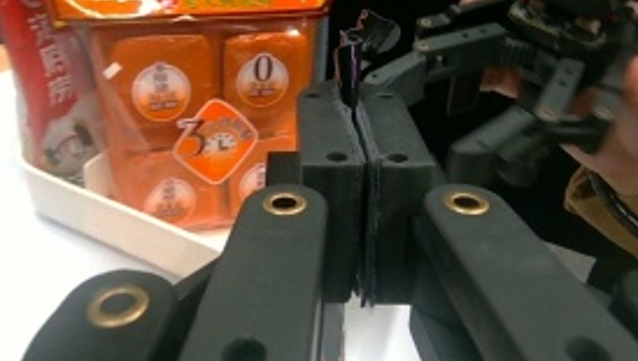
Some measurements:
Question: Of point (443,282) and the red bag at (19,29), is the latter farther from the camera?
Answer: yes

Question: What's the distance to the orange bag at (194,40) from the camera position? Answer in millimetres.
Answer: 306 millimetres

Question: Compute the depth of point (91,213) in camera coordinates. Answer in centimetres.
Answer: 32.5 centimetres

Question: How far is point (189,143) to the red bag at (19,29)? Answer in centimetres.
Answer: 11.7 centimetres

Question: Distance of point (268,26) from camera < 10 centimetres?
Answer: no

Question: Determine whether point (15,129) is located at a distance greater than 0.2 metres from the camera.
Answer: yes

